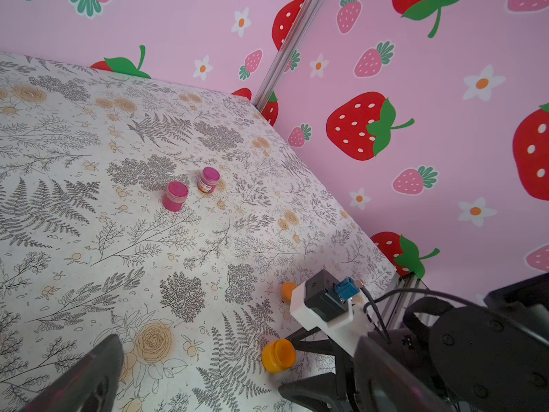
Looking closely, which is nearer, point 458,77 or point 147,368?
point 147,368

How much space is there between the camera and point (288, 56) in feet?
2.518

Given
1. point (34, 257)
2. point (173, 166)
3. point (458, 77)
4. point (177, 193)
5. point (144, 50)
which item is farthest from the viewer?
point (458, 77)

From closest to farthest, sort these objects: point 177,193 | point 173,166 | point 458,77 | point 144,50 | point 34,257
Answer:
point 34,257
point 177,193
point 173,166
point 144,50
point 458,77

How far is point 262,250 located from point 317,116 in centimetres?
50.8

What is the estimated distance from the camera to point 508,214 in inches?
21.57

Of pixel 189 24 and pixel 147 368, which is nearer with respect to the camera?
pixel 147 368

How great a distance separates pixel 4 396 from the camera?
14.7cm

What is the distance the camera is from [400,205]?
2.167ft

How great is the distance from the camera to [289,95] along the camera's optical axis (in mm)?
800

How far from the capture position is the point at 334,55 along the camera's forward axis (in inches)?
27.33

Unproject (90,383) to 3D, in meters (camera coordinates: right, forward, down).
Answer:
(-0.058, 0.064, 0.052)

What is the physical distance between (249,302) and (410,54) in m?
0.635

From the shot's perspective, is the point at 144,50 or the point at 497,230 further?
the point at 497,230

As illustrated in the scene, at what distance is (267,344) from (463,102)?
0.610 m

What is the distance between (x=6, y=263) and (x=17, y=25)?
41.1 centimetres

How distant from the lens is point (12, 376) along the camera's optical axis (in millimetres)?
155

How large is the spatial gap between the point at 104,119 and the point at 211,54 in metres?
0.366

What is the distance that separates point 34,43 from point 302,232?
605 millimetres

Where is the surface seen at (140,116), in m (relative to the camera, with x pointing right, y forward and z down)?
(-0.273, 0.439, -0.169)

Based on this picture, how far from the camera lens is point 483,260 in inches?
22.94

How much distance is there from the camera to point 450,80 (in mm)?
561

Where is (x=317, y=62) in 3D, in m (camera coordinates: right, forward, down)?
(0.122, 0.726, -0.400)
